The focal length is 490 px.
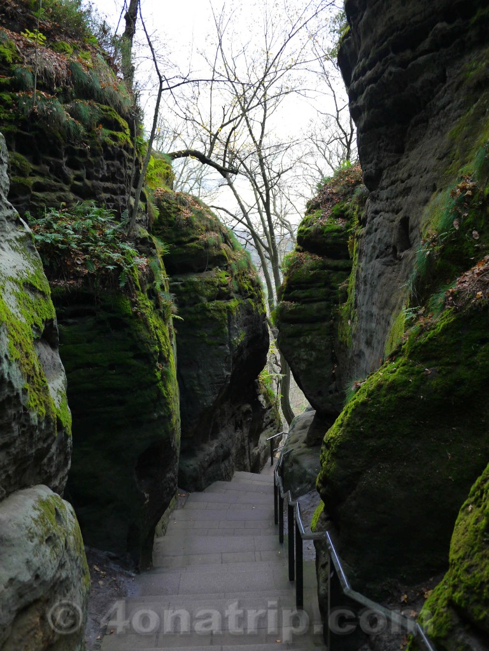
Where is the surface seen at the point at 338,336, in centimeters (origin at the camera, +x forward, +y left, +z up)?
(1005, -195, -23)

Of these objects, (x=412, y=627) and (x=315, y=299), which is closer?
(x=412, y=627)

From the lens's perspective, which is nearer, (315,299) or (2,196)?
(2,196)

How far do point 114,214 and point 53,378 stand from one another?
4.01 m

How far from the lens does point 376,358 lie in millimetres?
7141

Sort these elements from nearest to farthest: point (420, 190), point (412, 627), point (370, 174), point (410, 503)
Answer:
point (412, 627)
point (410, 503)
point (420, 190)
point (370, 174)

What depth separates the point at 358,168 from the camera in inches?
456

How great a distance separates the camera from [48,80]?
7.18 m

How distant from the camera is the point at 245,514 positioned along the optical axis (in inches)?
396

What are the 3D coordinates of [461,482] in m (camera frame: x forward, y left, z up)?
(3.80, -1.70, -1.23)

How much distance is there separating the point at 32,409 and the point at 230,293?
8940 mm

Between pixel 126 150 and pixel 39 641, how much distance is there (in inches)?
280

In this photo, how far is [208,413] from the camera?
11531 mm

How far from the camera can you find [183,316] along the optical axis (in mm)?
11391

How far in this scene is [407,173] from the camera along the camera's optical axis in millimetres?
6855

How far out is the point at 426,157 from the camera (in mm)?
6465

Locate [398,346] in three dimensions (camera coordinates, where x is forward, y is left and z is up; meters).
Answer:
(4.52, -1.43, -0.20)

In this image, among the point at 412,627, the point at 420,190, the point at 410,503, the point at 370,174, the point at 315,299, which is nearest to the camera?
the point at 412,627

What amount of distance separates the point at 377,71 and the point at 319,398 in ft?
20.7

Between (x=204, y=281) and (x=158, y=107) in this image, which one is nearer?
(x=158, y=107)

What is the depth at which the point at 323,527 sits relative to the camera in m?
4.85

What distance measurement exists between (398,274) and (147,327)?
3.62 metres

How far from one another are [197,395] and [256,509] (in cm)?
281
